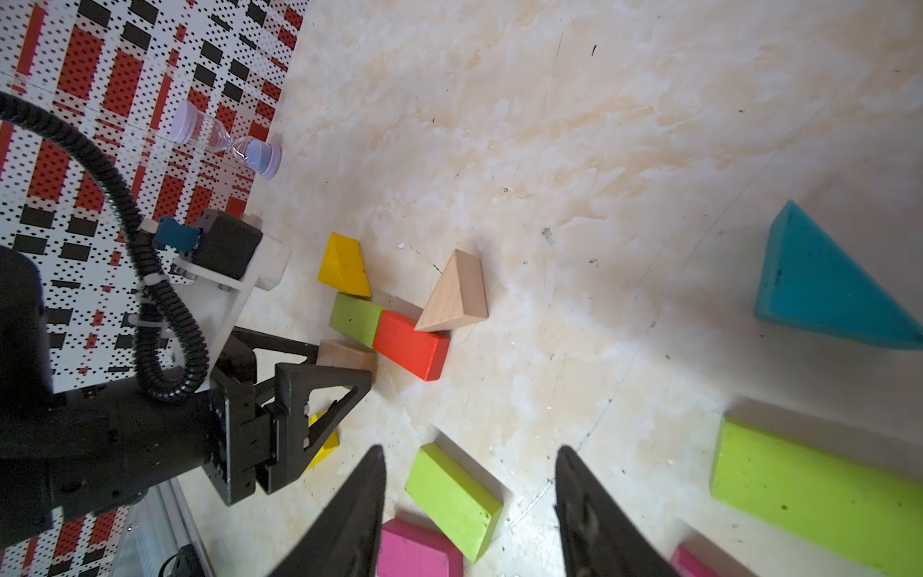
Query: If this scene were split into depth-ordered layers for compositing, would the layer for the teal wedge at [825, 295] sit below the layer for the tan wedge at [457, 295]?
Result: no
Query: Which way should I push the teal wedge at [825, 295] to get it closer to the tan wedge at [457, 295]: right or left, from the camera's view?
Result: left
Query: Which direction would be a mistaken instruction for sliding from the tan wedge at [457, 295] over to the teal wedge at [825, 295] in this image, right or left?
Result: left
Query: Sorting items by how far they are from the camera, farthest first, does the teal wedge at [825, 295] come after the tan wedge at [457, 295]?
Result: yes
